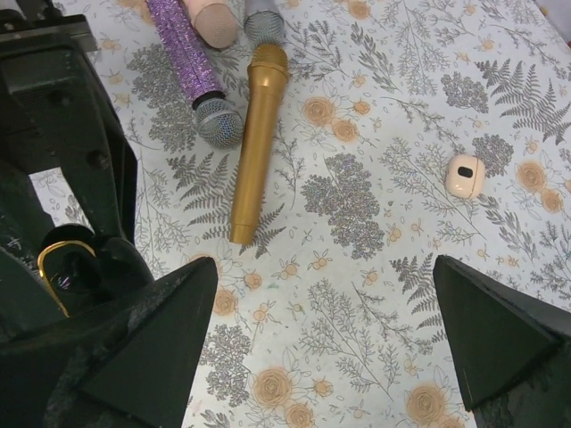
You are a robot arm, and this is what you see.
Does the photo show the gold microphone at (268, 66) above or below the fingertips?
Above.
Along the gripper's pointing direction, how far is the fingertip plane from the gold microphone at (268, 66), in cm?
Around 32.8 centimetres.
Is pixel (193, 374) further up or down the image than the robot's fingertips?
Down.
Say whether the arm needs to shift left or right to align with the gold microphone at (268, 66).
Left.
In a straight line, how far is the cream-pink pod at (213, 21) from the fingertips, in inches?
Around 16.0 inches.
